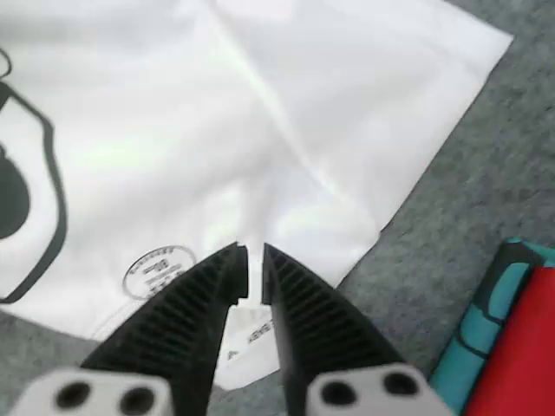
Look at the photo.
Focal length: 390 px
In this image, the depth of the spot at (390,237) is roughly 201 mm.
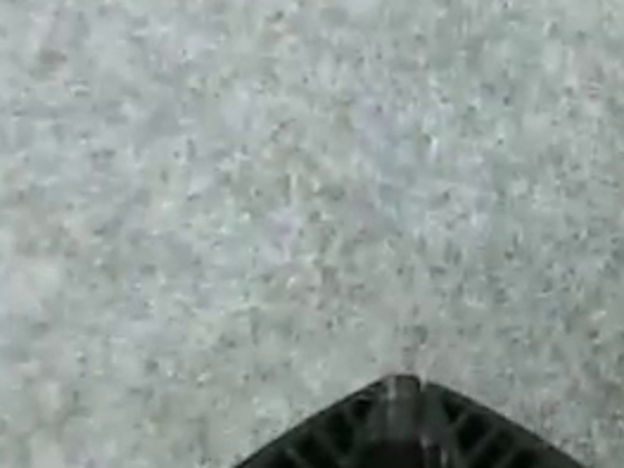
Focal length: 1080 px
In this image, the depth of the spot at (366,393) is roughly 123 mm.
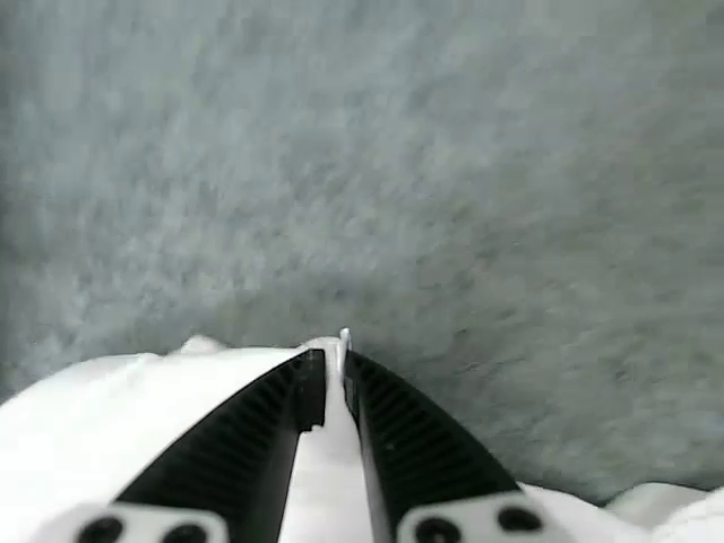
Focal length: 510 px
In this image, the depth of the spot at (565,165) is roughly 149 mm.
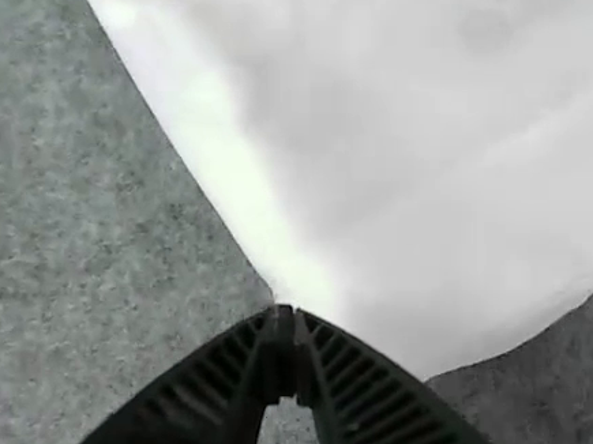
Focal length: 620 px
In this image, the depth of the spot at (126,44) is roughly 160 mm.
